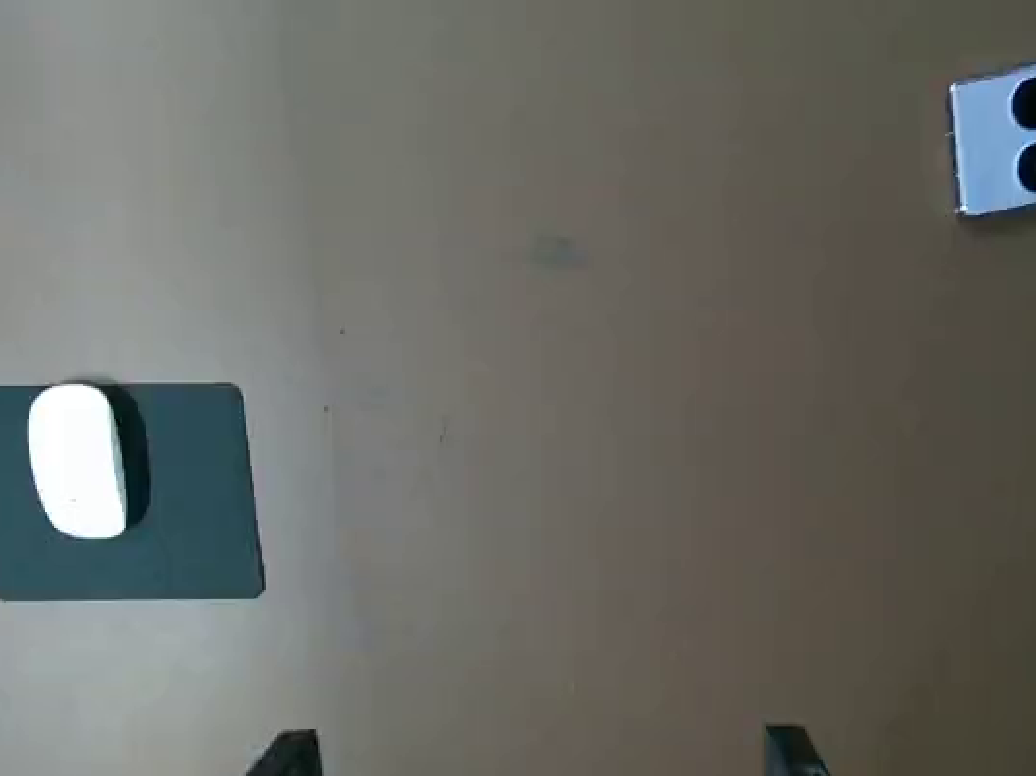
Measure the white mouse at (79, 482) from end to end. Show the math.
Actual span ≈ 11.2 cm
Endpoints: (65, 384), (87, 537)
Span in the image = √((87 − 65)² + (537 − 384)²) = 155 px
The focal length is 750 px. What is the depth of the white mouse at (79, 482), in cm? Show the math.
Distance = focal length × actual span / span in the image = 750 × 11.2 / 155 = 54.2 cm
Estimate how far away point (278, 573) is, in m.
0.565
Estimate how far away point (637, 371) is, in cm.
53.3
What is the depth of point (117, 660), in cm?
58.0
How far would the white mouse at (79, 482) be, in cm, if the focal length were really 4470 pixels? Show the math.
Distance = focal length × actual span / span in the image = 4470 × 11.2 / 155 = 323.0 cm
